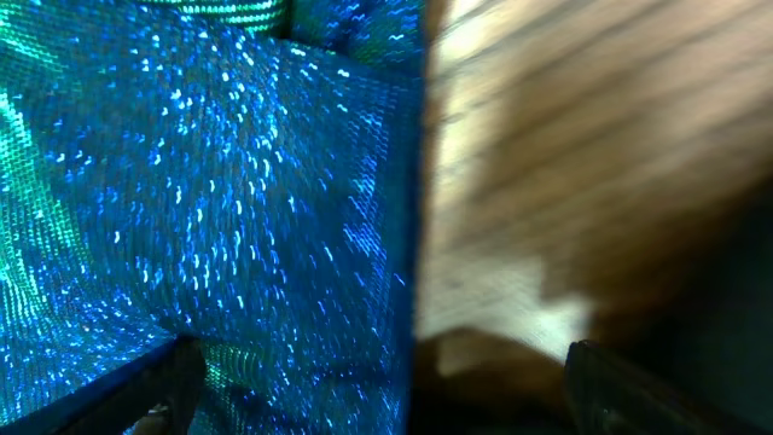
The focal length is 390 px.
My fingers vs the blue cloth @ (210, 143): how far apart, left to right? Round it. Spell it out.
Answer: five centimetres to the left
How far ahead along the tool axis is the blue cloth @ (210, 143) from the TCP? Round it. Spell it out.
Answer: four centimetres
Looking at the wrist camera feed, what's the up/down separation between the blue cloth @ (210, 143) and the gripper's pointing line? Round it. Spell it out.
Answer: four centimetres up
